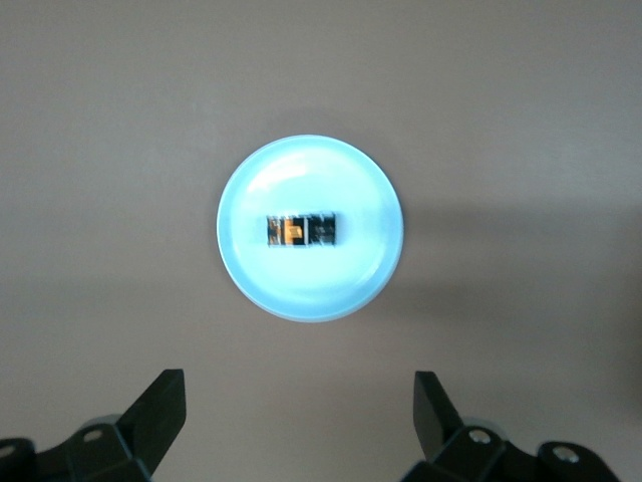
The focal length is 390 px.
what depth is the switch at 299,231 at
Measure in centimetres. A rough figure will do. 38 centimetres
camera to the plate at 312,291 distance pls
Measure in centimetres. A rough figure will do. 41 centimetres
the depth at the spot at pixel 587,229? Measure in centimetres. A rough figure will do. 40 centimetres
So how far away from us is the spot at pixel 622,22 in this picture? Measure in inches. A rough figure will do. 15 inches
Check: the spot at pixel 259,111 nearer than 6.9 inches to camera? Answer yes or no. No
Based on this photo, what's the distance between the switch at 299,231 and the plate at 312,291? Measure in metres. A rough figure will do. 0.07 metres
